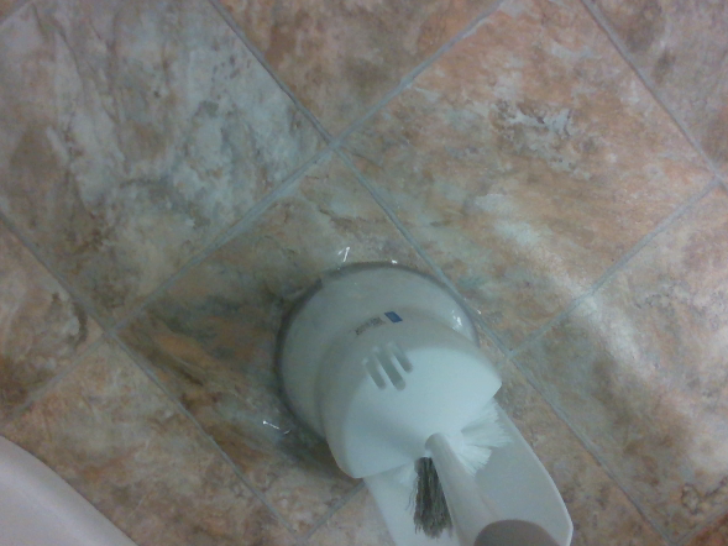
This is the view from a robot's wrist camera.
What's the additional depth of the spot at pixel (241, 214) compared with the small white brush holder seen at (373, 351) in metres? Number only.
0.132

Need the closer of the spot at pixel (140, 104) and the spot at pixel (711, 534) to the camera.
spot at pixel (140, 104)

What is the depth value of the spot at pixel (287, 348) in metres? Number only.
0.509

How much distance separates the camera from the spot at pixel (346, 80) in metres? Number only.
0.509

Does the gap between the lens and the spot at pixel (181, 512) exceed 0.2m?
Yes.

Could you estimate how far the spot at pixel (148, 421) is from the camera in metres? Number only.
0.520

distance the spot at pixel (287, 348) and the small white brush holder seen at (373, 351)
In metres, please. Number only.
0.142

